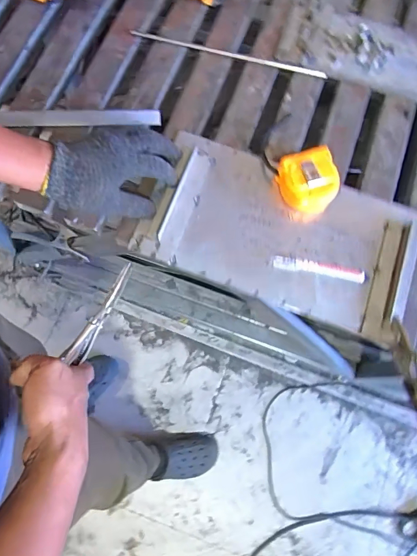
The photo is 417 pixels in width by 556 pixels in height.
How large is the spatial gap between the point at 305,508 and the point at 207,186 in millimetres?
1113

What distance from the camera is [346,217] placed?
0.562 metres

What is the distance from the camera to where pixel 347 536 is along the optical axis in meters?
1.208

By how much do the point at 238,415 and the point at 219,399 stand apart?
0.082 metres

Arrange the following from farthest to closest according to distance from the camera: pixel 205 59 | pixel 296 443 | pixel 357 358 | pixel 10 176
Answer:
pixel 296 443 → pixel 357 358 → pixel 205 59 → pixel 10 176

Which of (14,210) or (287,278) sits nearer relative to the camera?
(287,278)

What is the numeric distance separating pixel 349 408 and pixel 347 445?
0.113m

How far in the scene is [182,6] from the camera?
63.7 cm

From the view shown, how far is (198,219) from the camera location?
0.549m

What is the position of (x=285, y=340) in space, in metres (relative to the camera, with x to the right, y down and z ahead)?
(0.229, 0.185, 1.181)

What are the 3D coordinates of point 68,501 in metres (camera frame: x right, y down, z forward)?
(-0.114, 0.182, 0.324)

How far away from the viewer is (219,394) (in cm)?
131.0

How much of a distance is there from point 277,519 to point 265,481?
0.356 ft

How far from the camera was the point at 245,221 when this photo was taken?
550 mm

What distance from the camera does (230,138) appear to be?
59.7 centimetres

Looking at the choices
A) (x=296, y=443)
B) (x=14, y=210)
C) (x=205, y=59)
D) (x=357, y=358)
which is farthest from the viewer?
(x=14, y=210)

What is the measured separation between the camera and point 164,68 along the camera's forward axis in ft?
2.004

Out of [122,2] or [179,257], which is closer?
[179,257]

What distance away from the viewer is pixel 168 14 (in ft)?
2.071

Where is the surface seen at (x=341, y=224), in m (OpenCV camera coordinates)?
(0.188, -0.076, 0.561)

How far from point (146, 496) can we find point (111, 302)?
0.950 meters

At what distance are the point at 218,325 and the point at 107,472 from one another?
22.14 inches
